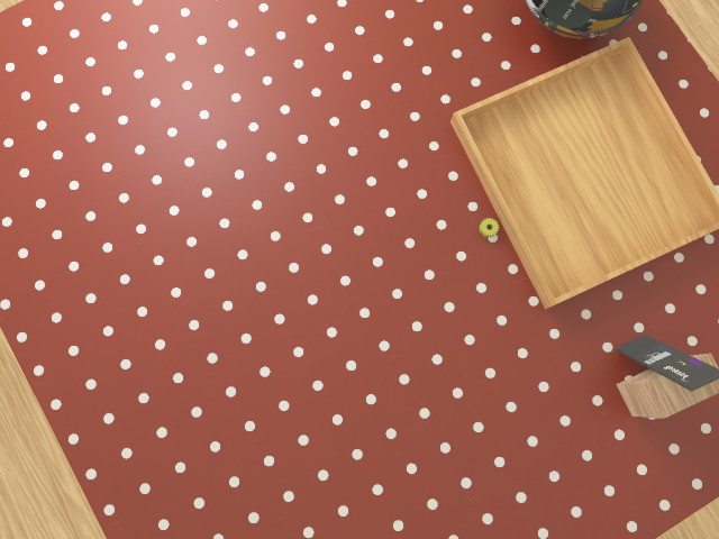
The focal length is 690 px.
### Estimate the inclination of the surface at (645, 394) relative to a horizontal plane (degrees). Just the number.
89

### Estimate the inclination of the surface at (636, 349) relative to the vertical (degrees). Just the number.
22

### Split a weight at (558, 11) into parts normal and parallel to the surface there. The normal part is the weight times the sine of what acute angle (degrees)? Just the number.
90

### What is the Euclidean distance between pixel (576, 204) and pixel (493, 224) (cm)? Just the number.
11.0

